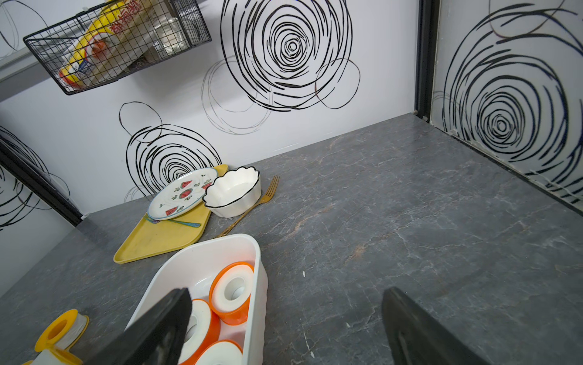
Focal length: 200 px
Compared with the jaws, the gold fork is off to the left.
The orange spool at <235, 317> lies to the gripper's left.
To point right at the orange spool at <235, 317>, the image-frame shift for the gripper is down.
